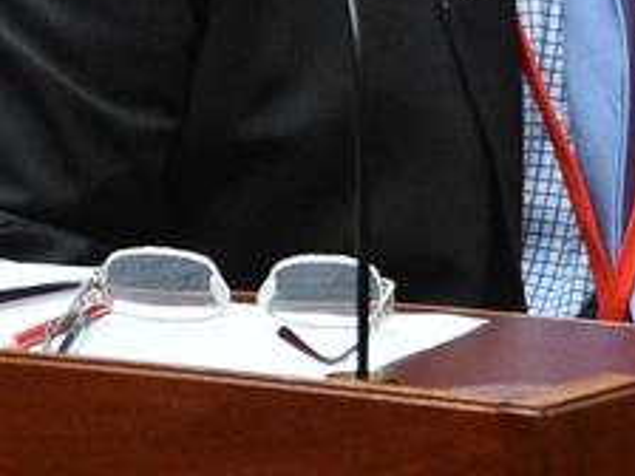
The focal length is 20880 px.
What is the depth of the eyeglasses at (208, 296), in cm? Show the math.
Edges: (16, 343), (394, 296)
Actual size ≈ 16.2 cm
Size in pixels = sqrt((394 - 16)^2 + (343 - 296)^2) = 381 px
Depth = focal length * actual size / size in pixels = 20880 * 16.2 / 381 = 887.8 cm
